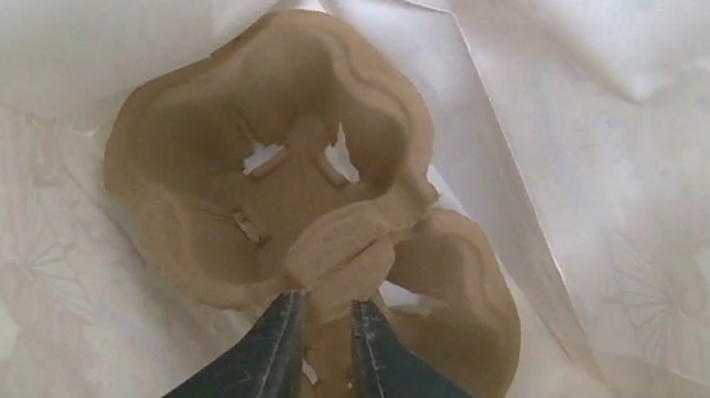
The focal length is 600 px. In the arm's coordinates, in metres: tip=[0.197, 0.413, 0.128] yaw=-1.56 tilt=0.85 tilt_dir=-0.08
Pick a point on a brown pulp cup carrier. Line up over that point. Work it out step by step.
Brown pulp cup carrier: at (238, 229)
Going straight down, the gripper lands at: (310, 289)
Error right in the image ≈ -0.027 m
Error up in the image ≈ 0.019 m
Image right, in the arm's axes = (cos(yaw), sin(yaw)) = (cos(-1.56), sin(-1.56)) = (0.011, -1.000)
Image up, in the arm's axes = (-sin(yaw), cos(yaw)) = (1.000, 0.011)
Move = error right × image right + error up × image up = -0.027 × (0.011, -1.000) + 0.019 × (1.000, 0.011) = (0.019, 0.027) m
Target = tip + move = (0.197, 0.413) + (0.019, 0.027) = (0.216, 0.440) m
Length of the move = √(0.019² + 0.027²) = 0.033 m
Lined up before moving (within 0.02 m)? 0.033 ≥ 0.02, so no
